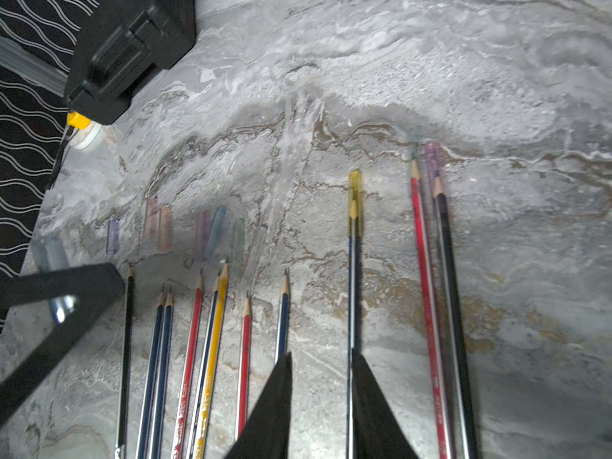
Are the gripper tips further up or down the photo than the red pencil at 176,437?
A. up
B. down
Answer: A
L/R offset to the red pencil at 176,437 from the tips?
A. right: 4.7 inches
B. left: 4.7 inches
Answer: B
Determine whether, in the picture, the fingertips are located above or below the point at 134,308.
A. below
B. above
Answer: A
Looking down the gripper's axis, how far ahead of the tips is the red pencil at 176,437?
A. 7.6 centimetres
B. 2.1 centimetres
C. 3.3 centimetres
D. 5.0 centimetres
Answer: D
